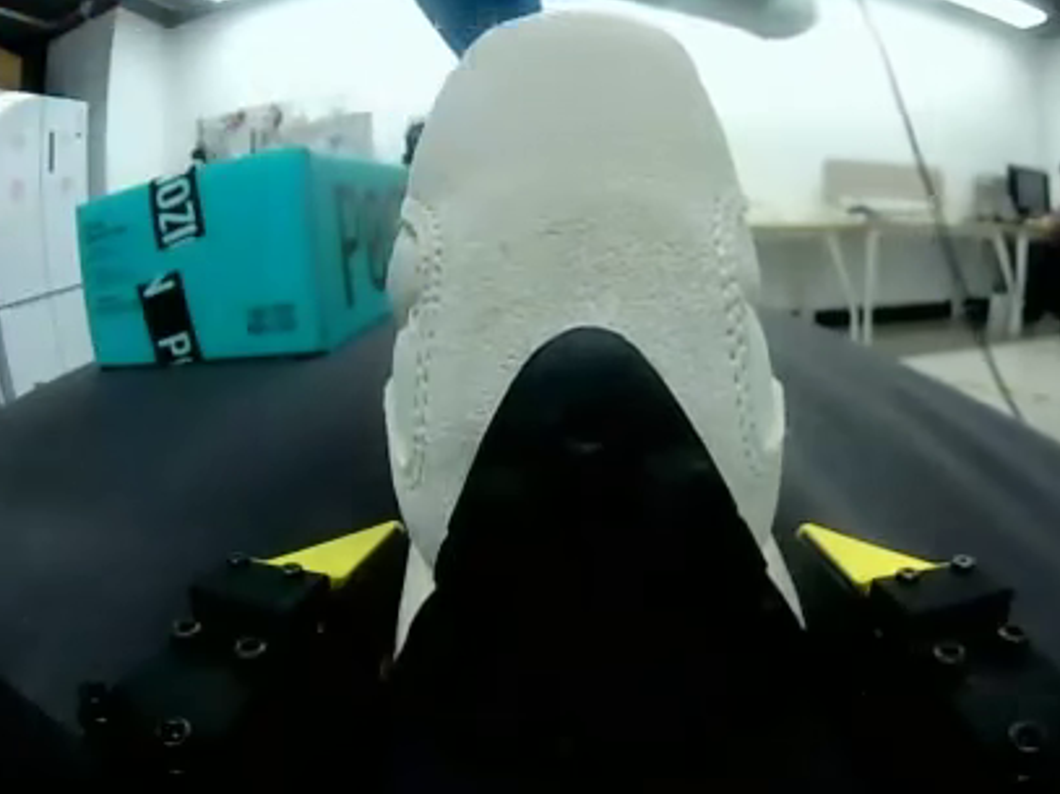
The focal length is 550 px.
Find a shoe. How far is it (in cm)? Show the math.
Pixel: (576, 191)
Edge pixels: (397, 330), (753, 305)
Size in pixels = √((753 - 397)² + (330 - 305)²) = 357 px
Real size ≈ 6.6 cm
Distance from the camera = focal length · real size / size in pixels = 550 · 6.6 / 357 = 10.2 cm
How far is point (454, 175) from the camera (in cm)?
9.8
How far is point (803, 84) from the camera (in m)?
3.044
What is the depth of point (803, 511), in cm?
15.2
